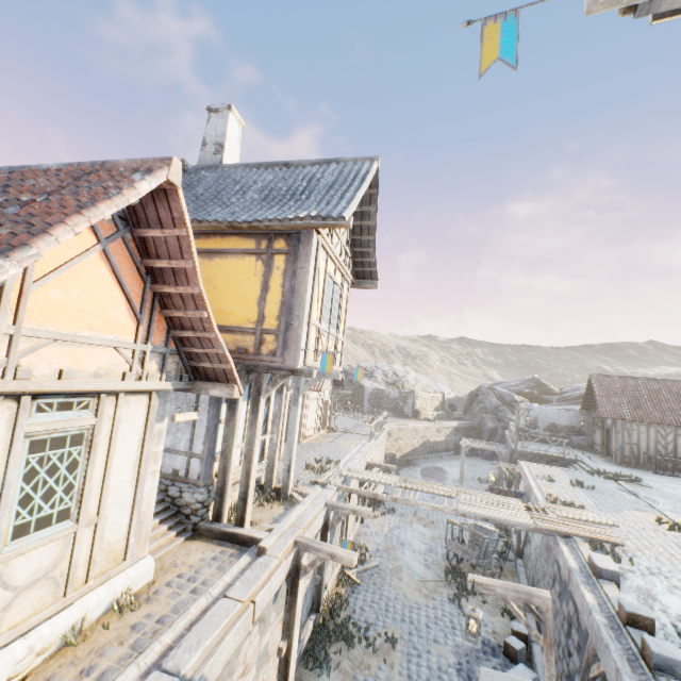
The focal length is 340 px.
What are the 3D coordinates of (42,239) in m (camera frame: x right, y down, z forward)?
(-2.61, -0.88, 2.97)

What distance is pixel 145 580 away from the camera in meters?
5.81

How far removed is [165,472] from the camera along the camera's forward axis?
819cm

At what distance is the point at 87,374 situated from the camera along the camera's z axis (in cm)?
449

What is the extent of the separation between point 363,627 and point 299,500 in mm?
4167

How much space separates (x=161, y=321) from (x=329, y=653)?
9.29 metres

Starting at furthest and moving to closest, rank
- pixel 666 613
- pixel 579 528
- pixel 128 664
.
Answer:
pixel 579 528
pixel 666 613
pixel 128 664

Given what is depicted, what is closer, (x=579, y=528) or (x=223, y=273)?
(x=223, y=273)

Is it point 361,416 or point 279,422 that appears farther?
point 361,416

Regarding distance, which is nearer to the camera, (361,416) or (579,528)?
(579,528)

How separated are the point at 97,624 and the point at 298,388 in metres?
6.64

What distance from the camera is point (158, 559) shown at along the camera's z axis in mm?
6590

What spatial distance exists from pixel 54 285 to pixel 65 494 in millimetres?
2747

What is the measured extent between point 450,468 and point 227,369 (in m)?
29.2

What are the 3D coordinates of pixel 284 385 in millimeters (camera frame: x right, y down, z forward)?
(-1779, 1440, 10844)

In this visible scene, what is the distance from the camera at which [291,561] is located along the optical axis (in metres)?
7.26

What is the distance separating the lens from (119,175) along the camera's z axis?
171 inches

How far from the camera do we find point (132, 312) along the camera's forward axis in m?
5.10

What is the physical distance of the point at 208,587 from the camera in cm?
590

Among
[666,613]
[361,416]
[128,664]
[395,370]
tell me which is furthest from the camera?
[395,370]

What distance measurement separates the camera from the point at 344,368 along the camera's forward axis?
49.5 m

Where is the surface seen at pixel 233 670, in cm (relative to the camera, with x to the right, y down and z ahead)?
(-167, 517, 533)

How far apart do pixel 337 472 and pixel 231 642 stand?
836 centimetres
